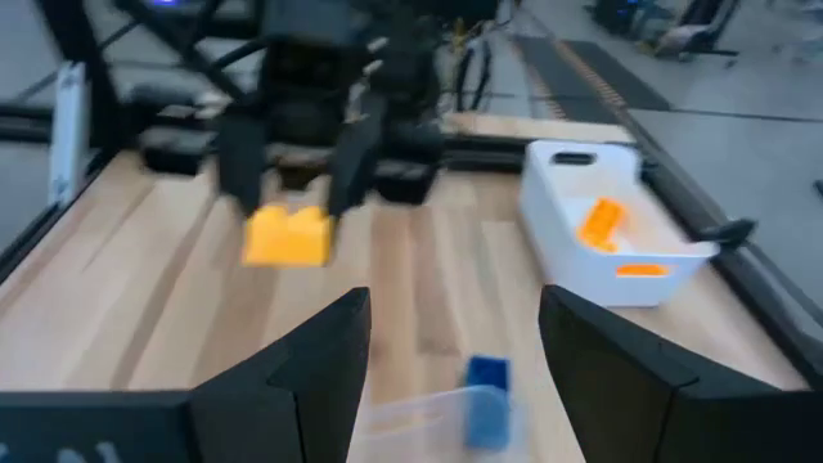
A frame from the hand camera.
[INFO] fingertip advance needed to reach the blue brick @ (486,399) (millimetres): 114
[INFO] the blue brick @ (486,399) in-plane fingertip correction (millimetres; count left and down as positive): -33, 135
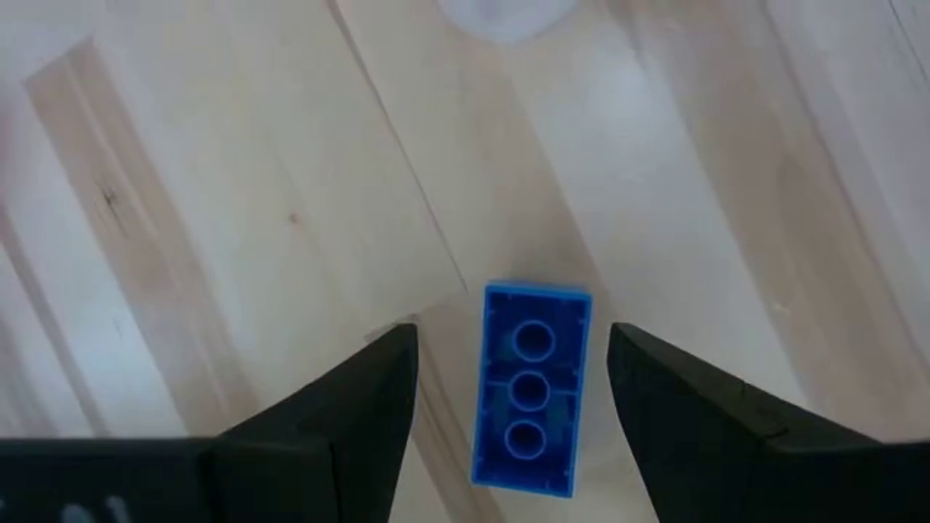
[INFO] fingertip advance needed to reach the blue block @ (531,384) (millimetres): 27
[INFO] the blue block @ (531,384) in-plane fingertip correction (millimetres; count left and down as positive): -7, 30
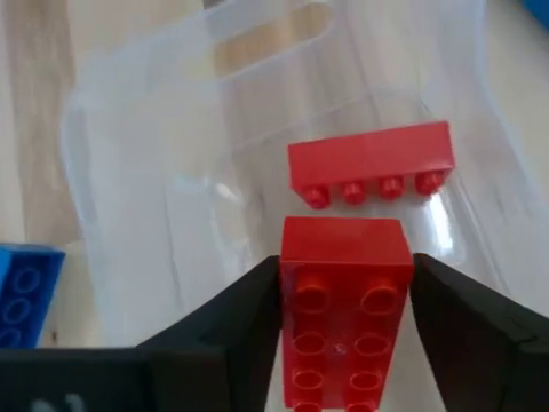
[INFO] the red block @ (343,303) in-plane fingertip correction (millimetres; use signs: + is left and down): 2, 1
